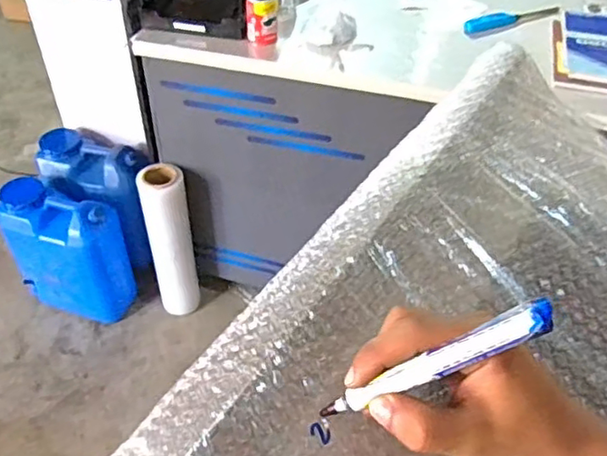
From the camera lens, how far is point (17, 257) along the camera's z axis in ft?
5.469

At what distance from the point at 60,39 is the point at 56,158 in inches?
12.86

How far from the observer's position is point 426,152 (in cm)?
49.4

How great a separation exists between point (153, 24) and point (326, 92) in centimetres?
42.3

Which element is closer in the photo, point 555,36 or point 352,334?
point 352,334

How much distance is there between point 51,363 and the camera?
1.678 meters

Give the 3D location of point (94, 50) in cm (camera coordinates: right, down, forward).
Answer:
(-56.0, -47.2, 155.4)

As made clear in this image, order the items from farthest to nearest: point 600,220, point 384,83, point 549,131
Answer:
point 384,83, point 549,131, point 600,220

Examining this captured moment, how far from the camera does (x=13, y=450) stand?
4.797ft

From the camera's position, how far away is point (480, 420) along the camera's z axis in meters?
0.310

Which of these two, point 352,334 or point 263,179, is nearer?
point 352,334

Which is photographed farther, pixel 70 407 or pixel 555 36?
pixel 70 407

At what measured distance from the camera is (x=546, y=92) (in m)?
0.599

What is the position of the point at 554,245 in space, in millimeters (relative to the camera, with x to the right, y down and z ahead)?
(190, 14, 466)

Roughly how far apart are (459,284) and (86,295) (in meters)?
1.451

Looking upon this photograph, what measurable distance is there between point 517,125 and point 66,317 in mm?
1583

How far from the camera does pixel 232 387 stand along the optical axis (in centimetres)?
33.3

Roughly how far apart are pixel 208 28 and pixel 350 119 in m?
0.371

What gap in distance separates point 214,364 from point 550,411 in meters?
0.183

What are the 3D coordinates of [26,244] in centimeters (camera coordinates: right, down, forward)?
(-77.0, 4.7, 160.1)

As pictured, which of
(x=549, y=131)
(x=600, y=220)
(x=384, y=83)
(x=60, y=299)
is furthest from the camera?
(x=60, y=299)

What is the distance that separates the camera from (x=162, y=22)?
1.313m

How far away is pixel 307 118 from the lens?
1317 millimetres
